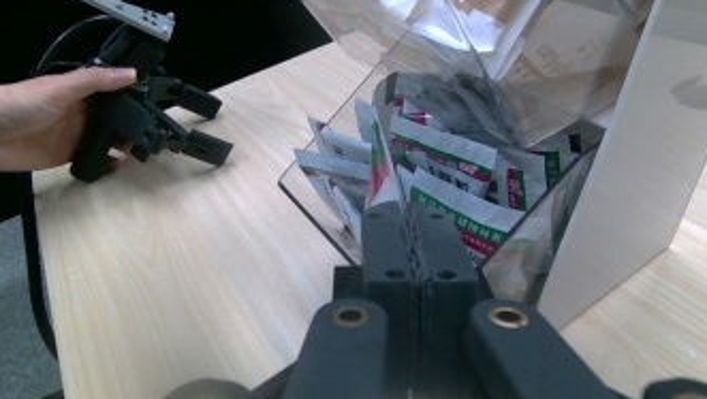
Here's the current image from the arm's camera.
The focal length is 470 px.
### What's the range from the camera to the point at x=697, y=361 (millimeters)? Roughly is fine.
Approximately 223 millimeters.

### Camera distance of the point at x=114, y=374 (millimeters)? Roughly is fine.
Approximately 271 millimeters.

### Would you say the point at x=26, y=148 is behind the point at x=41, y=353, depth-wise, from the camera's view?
Nope.

